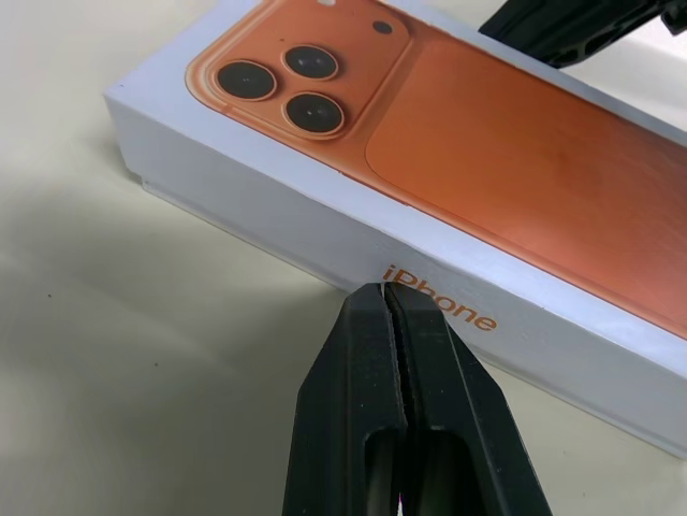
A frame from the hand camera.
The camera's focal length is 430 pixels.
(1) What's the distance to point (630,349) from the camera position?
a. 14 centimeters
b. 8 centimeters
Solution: b
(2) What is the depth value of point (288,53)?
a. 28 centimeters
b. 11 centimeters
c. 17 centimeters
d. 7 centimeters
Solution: b
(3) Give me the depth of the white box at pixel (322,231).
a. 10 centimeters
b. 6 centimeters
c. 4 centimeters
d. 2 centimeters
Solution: a
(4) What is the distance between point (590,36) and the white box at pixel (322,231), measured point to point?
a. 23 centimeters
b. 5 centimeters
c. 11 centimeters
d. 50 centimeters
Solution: c
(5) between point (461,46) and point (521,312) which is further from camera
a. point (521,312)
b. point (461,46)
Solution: b
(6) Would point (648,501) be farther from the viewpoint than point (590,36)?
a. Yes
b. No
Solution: b
